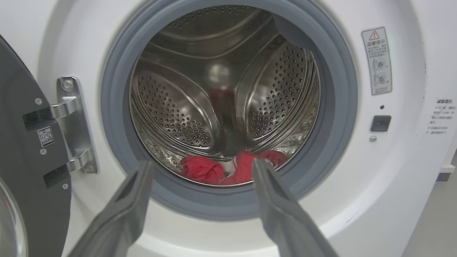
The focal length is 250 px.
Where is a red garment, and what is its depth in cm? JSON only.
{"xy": [201, 170], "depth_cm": 57.1}
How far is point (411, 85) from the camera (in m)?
0.311
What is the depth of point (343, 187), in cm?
39.1
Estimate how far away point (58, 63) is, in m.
0.319
